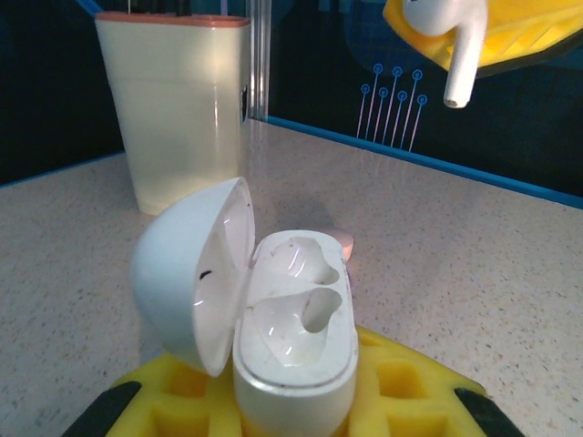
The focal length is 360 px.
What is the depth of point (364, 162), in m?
0.588
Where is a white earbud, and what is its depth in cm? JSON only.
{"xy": [432, 17], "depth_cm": 7.9}
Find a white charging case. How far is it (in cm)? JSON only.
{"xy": [274, 304], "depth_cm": 6.5}
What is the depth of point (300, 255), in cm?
8.2
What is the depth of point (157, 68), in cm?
31.7
